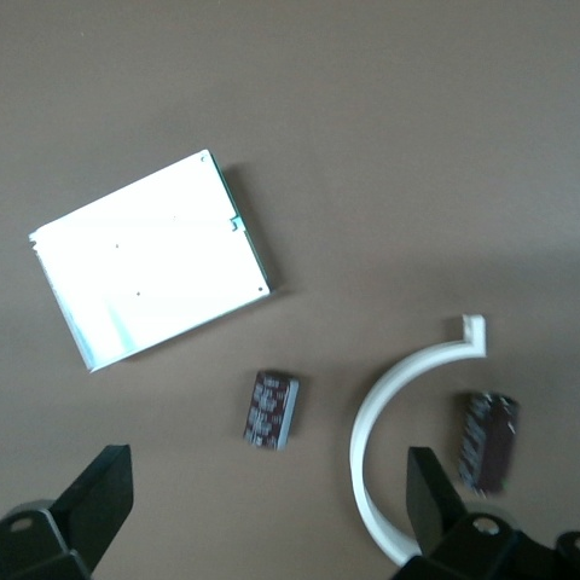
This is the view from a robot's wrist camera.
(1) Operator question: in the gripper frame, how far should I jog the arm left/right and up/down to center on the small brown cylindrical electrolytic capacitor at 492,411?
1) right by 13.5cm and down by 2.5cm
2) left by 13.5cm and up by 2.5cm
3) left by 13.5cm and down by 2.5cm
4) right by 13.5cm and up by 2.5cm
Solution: 1
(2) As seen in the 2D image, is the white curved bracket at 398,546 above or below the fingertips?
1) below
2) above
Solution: 1
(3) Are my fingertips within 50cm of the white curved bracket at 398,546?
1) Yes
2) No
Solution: 1
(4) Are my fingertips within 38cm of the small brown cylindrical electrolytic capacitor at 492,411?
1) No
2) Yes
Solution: 2
